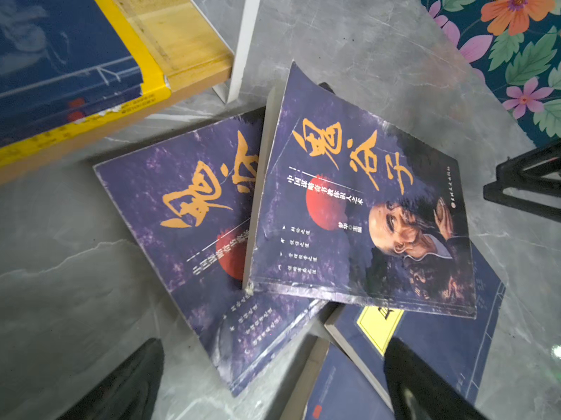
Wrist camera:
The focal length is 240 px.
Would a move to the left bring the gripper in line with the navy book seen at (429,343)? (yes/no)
no

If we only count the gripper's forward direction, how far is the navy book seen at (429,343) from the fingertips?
around 2.7 inches

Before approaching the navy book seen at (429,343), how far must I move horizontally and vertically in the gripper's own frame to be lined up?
5.0 inches right, 3.5 inches down

